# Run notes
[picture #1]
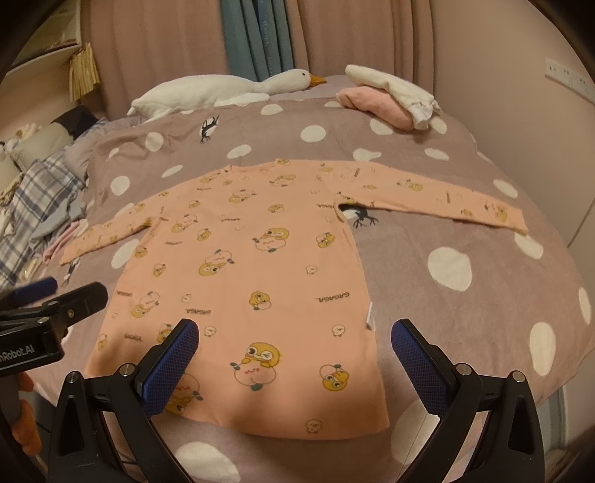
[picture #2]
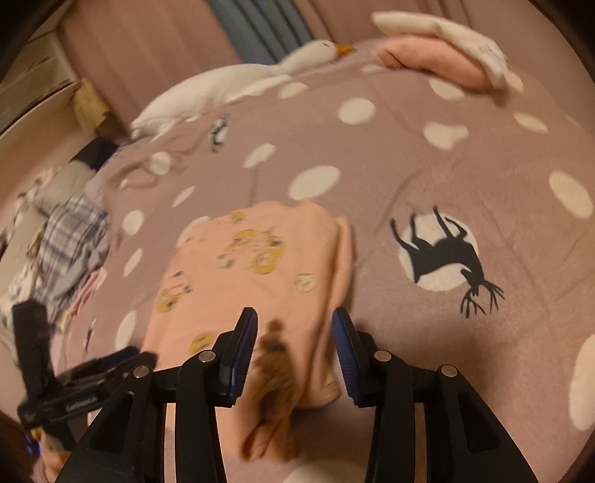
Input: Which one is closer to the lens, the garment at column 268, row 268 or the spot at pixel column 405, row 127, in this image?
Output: The garment at column 268, row 268.
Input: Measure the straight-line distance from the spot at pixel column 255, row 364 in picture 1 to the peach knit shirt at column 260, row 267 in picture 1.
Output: 9.8 cm.
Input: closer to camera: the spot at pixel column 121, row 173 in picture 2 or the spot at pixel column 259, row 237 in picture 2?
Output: The spot at pixel column 259, row 237 in picture 2.
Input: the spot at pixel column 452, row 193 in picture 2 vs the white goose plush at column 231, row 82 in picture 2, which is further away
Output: The white goose plush at column 231, row 82 in picture 2.
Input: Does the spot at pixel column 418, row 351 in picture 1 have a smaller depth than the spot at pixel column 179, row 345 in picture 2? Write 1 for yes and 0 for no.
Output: 1
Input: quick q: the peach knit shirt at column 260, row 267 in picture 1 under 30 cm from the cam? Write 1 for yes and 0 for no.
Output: 1
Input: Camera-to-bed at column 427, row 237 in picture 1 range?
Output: 22.0 cm.
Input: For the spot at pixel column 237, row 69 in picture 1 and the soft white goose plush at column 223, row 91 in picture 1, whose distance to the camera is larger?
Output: The spot at pixel column 237, row 69 in picture 1.
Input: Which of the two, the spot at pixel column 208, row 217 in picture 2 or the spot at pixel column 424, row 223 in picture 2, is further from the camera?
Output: The spot at pixel column 208, row 217 in picture 2.
